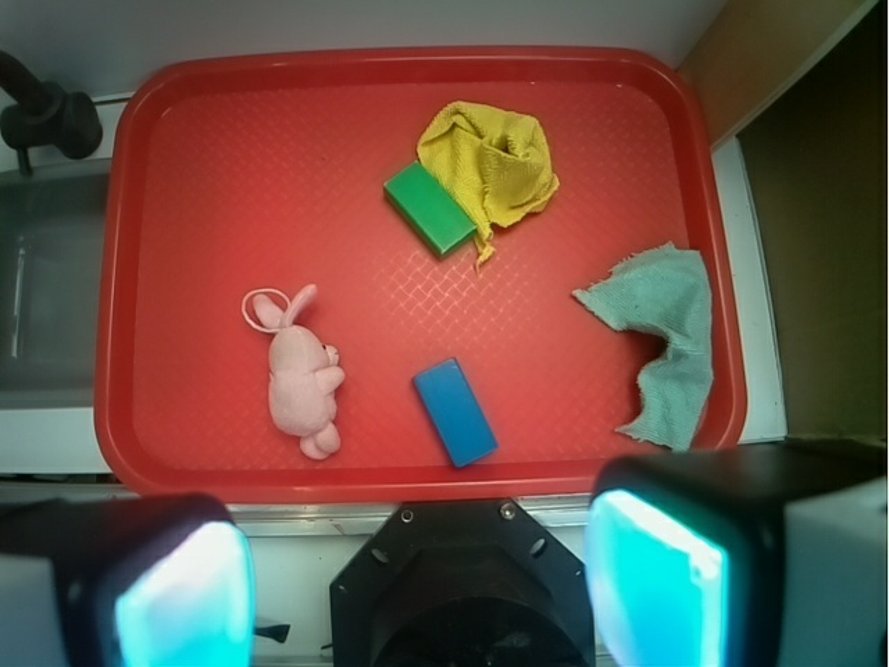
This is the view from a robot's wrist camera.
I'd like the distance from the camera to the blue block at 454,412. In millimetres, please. Around 277 millimetres
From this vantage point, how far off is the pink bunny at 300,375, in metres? Around 0.258 metres
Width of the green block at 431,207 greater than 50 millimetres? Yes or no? No
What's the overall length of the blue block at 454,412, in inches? Around 2.4 inches
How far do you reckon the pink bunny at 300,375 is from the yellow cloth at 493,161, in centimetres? Around 16.6 centimetres
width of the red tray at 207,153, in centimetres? Around 40.7 centimetres
